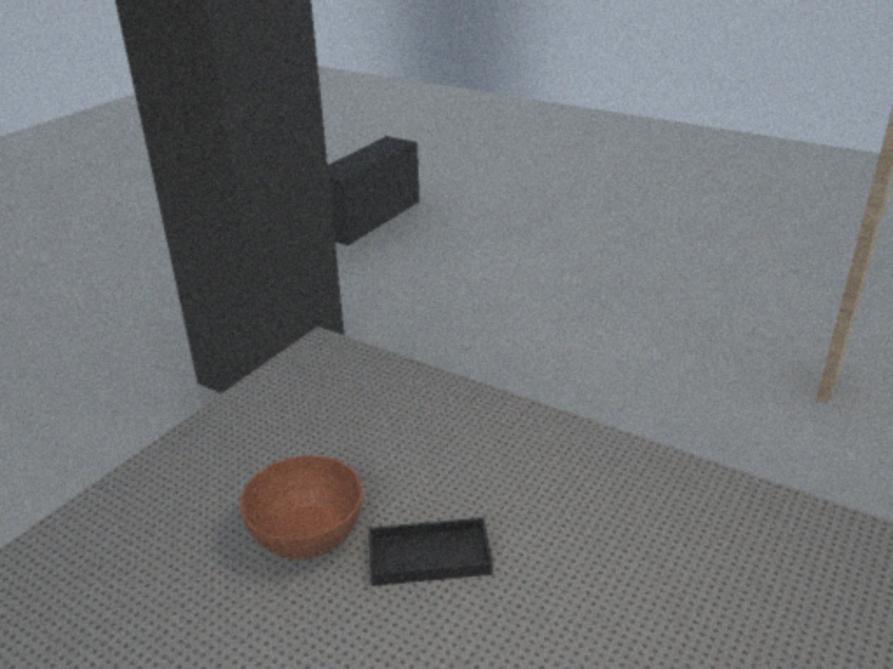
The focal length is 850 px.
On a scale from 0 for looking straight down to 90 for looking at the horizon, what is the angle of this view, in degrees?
58 deg
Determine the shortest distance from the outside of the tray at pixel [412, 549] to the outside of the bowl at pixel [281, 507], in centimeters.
1.6 centimetres
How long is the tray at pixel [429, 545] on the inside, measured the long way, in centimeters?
12.4 centimetres
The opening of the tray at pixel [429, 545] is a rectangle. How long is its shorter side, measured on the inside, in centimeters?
6.3 centimetres
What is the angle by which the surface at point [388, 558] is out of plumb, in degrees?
90 deg
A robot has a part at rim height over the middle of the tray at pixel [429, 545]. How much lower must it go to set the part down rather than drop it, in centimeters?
1.4 centimetres
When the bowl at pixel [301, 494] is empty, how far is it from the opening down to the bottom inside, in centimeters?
5.6 centimetres
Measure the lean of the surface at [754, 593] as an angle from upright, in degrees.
90 deg
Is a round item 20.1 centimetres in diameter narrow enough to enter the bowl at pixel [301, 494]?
no
